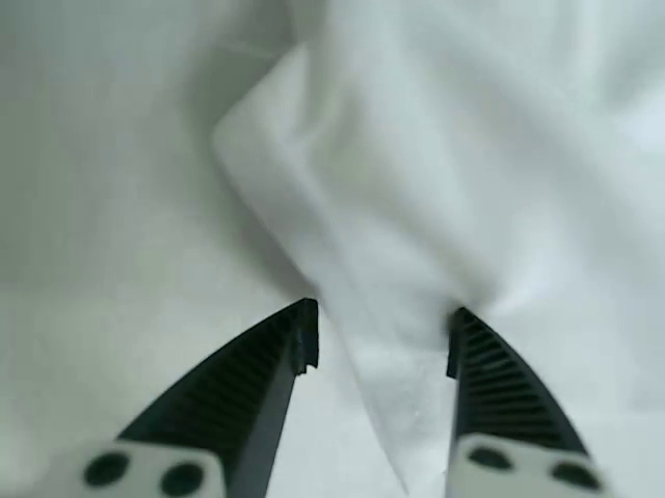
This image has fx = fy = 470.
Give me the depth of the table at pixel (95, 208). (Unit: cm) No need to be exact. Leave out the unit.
11

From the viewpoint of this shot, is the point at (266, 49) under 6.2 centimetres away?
No

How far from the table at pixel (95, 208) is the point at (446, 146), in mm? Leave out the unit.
85

